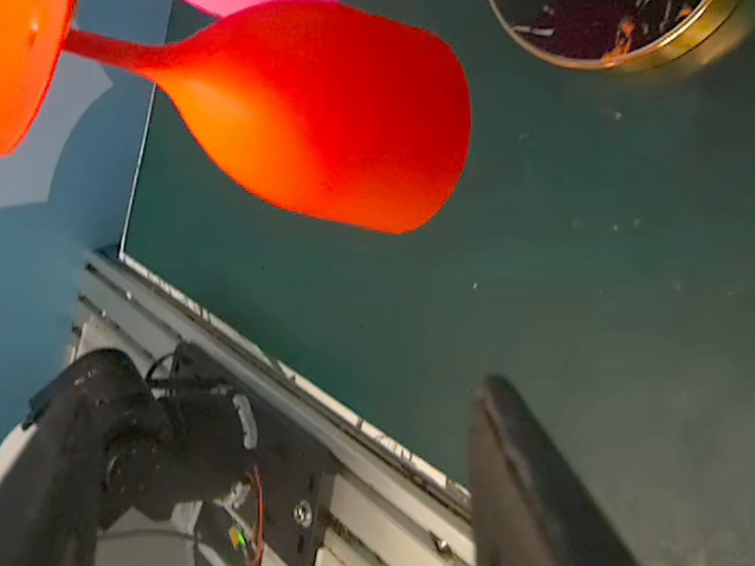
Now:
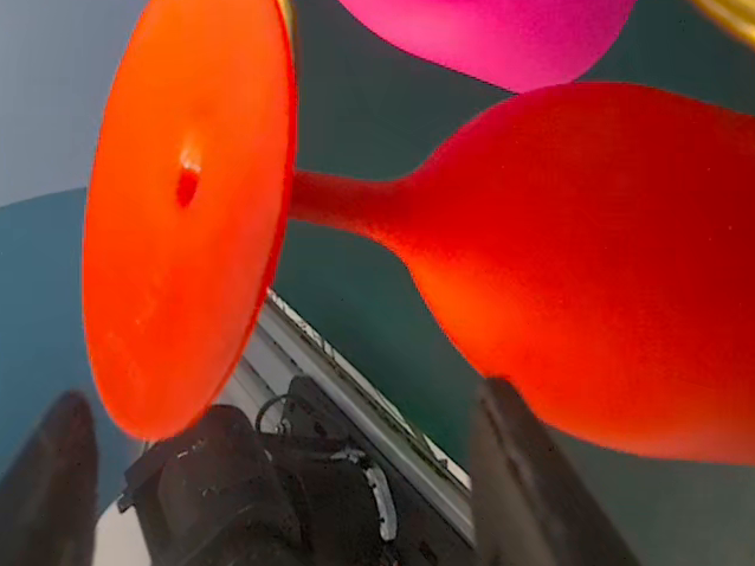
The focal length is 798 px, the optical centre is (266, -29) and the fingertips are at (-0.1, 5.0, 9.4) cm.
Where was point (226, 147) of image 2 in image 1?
[50, 14]
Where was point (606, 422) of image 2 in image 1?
[284, 183]
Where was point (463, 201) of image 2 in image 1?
[206, 60]
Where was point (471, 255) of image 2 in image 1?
[209, 91]
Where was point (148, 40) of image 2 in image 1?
out of view
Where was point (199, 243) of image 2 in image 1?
[33, 53]
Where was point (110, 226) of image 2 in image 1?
out of view
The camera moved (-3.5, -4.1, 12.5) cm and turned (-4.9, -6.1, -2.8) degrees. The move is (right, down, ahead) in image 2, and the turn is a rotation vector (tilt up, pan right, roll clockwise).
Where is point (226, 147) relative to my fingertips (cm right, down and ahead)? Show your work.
In image 1: (50, 14)
Lens distortion: small
With the camera's turn undone = (50, 14) rotated by (4.9, 6.1, 2.8) degrees = (139, -63)
Shift in y = -63 - 147 = -210 px
Pixels from centre = -63 - (-29) = -34 px
Depth = (focal length * move down - pixels from centre * move ahead) / shift = (798 * (-4.1) - (-34) * 12.5) / (-210) = (-3271.8 - (-425)) / (-210) = -2846.8 / (-210) = 13.6 cm
Right of the camera: about -0.7 cm
Down from the camera: about 2.8 cm
Offset = (right, down, depth) - fingertips = (-0.7, 2.8, 13.6) - (-0.1, 5.0, 9.4) = (-0.6, -2.2, 4.2) cm
Is that point where the fingertips would close? no
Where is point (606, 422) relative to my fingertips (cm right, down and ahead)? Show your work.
In image 1: (284, 183)
Lens distortion: small
With the camera's turn undone = (284, 183) rotated by (4.9, 6.1, 2.8) degrees = (360, 115)
Shift in y = 115 - 422 = -307 px
Pixels from centre = 115 - (-29) = 144 px
Depth = (focal length * move down - pixels from centre * move ahead) / shift = (798 * (-4.1) - 144 * 12.5) / (-307) = (-3271.8 - 1800) / (-307) = -5071.8 / (-307) = 16.5 cm
Right of the camera: about 7.0 cm
Down from the camera: about 8.7 cm
Offset = (right, down, depth) - fingertips = (7.0, 8.7, 16.5) - (-0.1, 5.0, 9.4) = (7.1, 3.7, 7.1) cm
Is that point where the fingertips would close? no
